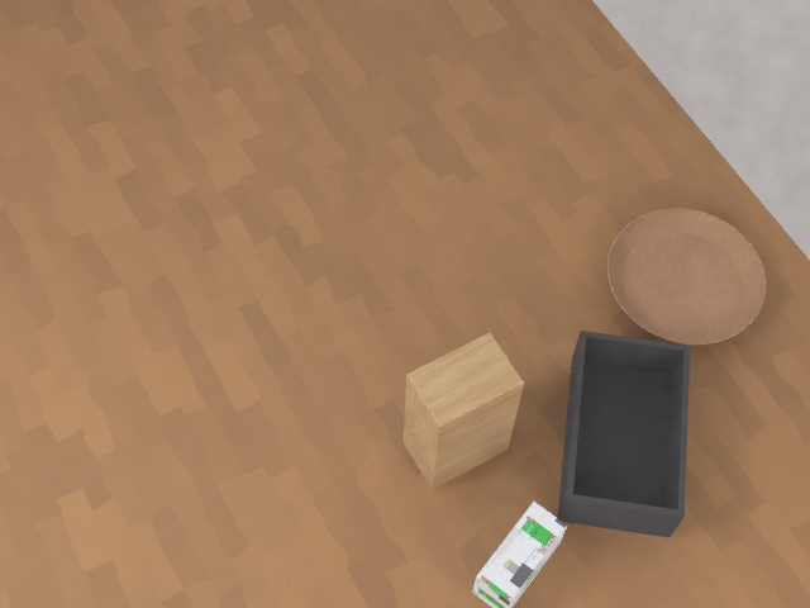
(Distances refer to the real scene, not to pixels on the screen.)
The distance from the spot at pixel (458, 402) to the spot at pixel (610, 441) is 19 centimeters.
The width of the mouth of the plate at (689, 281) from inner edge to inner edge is 14 centimeters.
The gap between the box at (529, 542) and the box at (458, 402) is 6 centimeters.
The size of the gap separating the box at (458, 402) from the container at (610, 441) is 5 centimeters.
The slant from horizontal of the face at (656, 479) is 0 degrees.
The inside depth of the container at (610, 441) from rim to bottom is 5 centimeters.
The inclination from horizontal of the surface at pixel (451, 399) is 0 degrees.
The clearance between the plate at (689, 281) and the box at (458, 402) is 15 centimeters.
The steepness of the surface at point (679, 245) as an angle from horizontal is 0 degrees.
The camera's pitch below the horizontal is 61 degrees.
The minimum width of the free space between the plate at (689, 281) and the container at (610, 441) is 2 centimeters.
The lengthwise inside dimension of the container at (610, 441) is 14 centimeters.
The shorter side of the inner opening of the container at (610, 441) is 8 centimeters.
